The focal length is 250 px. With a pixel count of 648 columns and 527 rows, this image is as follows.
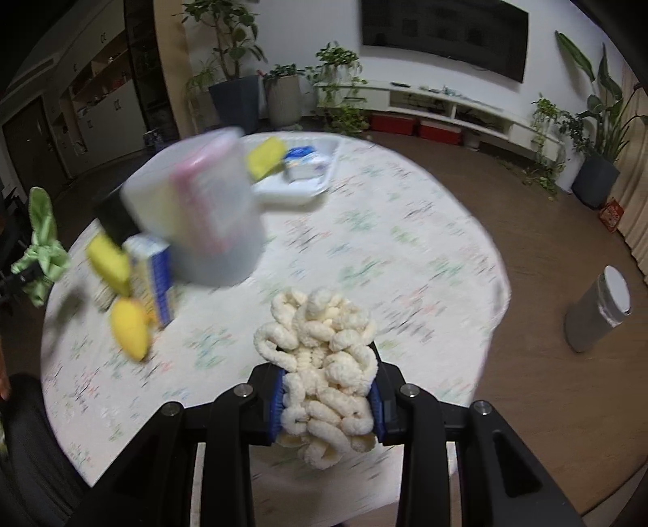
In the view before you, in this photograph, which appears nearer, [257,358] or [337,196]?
[257,358]

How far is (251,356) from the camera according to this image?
0.184 m

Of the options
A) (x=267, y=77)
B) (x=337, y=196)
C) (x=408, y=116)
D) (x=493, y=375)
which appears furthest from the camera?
(x=408, y=116)

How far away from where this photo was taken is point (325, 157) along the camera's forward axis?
392mm

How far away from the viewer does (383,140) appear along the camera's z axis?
1558 mm

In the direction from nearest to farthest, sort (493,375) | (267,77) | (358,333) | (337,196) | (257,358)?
(358,333)
(257,358)
(337,196)
(493,375)
(267,77)

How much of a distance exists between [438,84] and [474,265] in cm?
203.7

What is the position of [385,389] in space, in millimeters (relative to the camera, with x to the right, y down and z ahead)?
(21, 38, 80)

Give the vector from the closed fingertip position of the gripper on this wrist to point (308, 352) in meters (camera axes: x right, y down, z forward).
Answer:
(-0.007, -0.009, -0.035)

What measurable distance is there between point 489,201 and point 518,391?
40.10 inches

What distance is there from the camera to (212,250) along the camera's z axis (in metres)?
0.196

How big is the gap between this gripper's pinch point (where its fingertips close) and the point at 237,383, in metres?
0.089

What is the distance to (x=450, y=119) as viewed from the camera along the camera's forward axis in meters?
1.384

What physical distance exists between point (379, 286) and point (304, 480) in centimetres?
17.0

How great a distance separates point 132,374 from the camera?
0.168 meters

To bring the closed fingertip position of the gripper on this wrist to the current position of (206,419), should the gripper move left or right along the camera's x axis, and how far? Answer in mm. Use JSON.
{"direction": "left", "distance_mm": 41}

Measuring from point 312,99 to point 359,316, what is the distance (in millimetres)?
2108

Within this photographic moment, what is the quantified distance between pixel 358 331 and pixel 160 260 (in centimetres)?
17.3

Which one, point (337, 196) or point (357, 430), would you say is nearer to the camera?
point (357, 430)

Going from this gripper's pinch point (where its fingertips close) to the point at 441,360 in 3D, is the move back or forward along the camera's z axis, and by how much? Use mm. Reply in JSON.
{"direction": "forward", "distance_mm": 44}

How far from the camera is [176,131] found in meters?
1.823

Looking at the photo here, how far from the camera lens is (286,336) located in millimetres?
93

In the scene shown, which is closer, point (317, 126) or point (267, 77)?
point (267, 77)

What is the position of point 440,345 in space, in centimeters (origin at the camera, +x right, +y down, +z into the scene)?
(9.3, 5.1, 18.1)

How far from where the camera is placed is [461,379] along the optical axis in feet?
0.532

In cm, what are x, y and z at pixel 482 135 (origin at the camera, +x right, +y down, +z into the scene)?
(128.9, -120.1, 147.6)

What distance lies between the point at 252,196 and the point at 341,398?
0.662 ft
